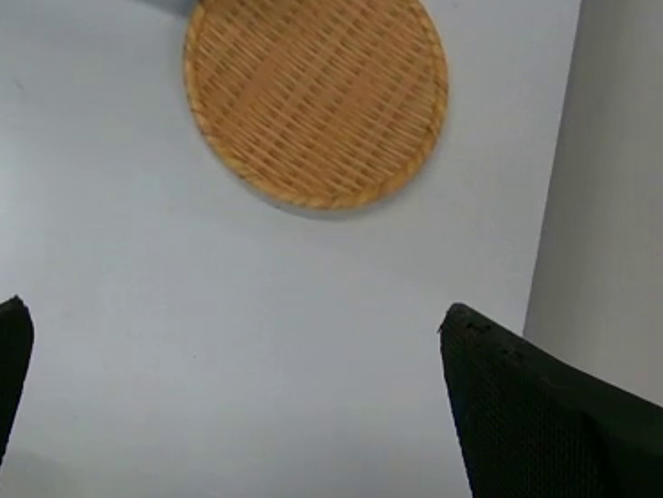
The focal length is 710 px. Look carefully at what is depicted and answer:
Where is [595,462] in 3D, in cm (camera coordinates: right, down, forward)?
(3.0, 2.4, 8.4)

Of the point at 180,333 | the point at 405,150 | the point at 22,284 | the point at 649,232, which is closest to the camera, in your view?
the point at 22,284

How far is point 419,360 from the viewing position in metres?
0.48

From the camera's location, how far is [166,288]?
1.400 ft

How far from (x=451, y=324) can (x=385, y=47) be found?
360 millimetres

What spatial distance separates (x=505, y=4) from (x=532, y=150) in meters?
0.11

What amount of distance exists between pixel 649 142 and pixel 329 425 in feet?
0.98

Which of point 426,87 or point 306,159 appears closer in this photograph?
point 306,159

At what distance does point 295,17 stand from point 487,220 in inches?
7.52

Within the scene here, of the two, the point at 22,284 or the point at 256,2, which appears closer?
the point at 22,284

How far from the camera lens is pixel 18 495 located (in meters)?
0.39

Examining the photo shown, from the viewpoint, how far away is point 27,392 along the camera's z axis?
0.40 m

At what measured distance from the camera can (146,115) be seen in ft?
1.41

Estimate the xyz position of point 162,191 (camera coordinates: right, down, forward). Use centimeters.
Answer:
(-10.5, -3.6, 42.9)

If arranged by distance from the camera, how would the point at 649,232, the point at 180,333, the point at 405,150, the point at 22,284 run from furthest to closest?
the point at 649,232 → the point at 405,150 → the point at 180,333 → the point at 22,284

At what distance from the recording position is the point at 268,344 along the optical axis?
446 mm

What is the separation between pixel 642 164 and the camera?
0.51m

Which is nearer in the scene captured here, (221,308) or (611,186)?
(221,308)

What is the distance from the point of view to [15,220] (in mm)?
400

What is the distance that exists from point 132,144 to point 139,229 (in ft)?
0.17

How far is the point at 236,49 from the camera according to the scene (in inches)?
17.24

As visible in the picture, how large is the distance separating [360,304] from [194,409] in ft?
0.41

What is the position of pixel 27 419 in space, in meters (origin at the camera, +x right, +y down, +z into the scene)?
(-0.176, 0.099, 0.396)
